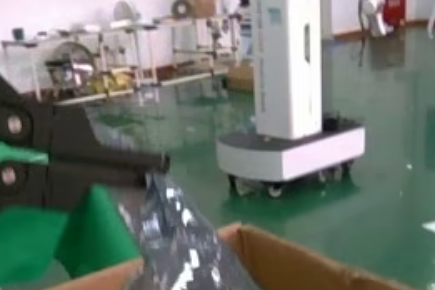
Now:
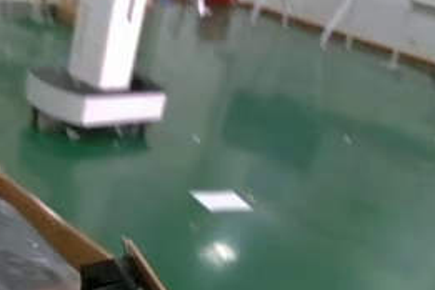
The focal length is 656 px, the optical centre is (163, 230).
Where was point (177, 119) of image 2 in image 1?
[376, 152]
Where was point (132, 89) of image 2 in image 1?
[325, 131]
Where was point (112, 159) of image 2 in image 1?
[322, 208]
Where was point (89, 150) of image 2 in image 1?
[296, 205]
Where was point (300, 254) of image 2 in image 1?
out of view
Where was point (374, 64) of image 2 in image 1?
out of view
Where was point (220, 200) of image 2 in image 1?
out of view
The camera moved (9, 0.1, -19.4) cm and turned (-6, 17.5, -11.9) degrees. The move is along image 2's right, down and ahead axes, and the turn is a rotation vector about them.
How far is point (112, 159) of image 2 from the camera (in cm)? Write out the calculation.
Same point in image 1: (322, 208)
Lens distortion: small
Without the rotation = (322, 208) rotated by (6, -17.5, 11.9) degrees = (128, 152)
Disparity in x = 128 - 112 = 16 px
Pixels from centre = 128 - 163 = -35 px
Depth = (focal length * move right - pixels from centre * move ahead) / disparity = (656 * 9 - (-35) * (-19.4)) / 16 = (5904 - 679) / 16 = 5225 / 16 = 326.6 cm
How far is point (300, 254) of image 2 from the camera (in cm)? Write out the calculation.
Same point in image 1: out of view, so can't triangulate
Depth: about 277.4 cm
